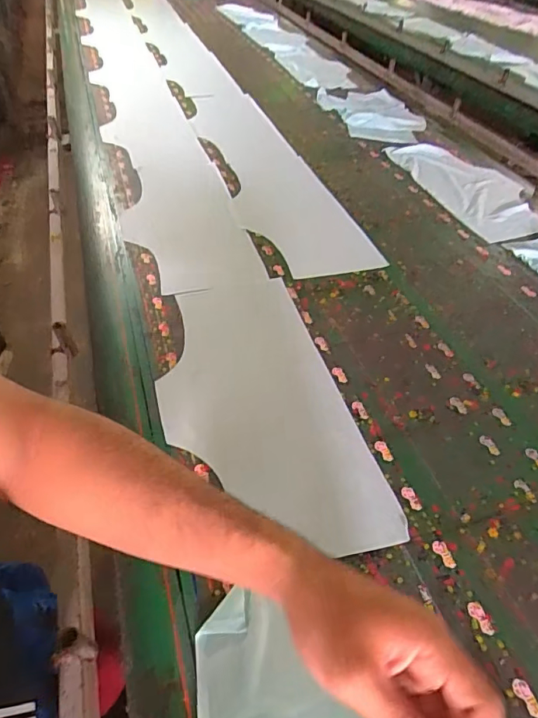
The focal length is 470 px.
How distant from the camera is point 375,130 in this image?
1597 millimetres

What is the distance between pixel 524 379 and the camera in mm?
777

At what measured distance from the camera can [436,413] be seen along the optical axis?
2.357 feet

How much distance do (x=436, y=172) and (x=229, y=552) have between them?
135.9 cm

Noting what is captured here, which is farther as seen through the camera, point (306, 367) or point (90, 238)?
point (90, 238)

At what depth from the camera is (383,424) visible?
700 mm

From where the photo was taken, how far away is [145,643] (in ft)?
1.626

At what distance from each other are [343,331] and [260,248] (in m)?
0.299

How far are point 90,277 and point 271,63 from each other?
1.838 metres

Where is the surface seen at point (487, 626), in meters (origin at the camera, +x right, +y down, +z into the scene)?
(0.239, 0.293, 0.504)

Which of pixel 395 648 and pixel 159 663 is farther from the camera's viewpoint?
pixel 159 663

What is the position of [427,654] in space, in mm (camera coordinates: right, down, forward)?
(86, 160, 250)

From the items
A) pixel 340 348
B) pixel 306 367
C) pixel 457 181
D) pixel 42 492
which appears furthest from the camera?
pixel 457 181

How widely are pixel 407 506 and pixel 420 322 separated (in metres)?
0.384

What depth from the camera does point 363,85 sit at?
197.3 cm

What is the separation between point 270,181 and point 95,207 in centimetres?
47.3

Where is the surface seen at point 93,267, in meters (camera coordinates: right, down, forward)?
(-0.360, -0.188, 0.967)

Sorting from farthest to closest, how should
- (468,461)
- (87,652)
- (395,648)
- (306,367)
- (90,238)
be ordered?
(90,238) → (306,367) → (468,461) → (87,652) → (395,648)

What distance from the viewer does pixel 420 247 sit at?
1069 mm

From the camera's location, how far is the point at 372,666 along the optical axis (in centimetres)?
24.3

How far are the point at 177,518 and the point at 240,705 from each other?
0.258 m

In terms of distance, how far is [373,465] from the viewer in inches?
24.91

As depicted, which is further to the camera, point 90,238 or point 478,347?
point 90,238
